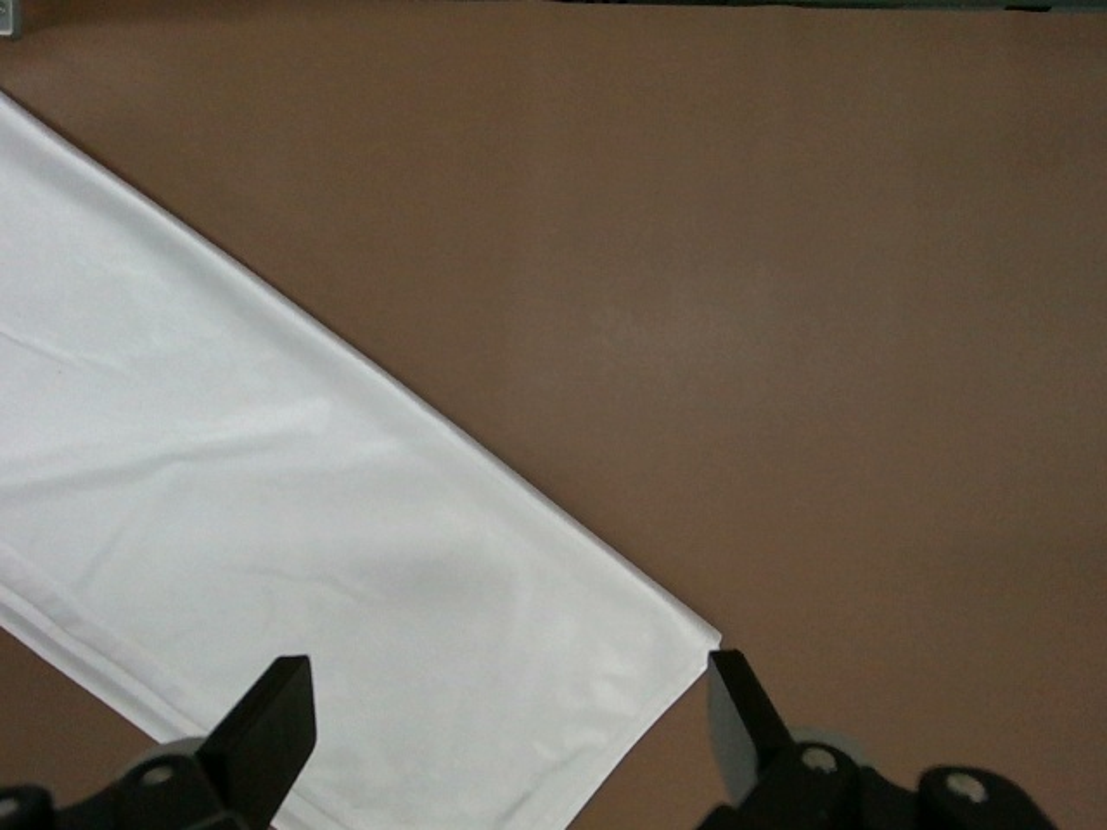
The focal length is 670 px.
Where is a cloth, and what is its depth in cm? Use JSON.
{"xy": [260, 519], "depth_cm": 56.2}
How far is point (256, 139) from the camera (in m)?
0.556
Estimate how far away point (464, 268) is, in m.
0.558
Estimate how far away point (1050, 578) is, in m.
0.563
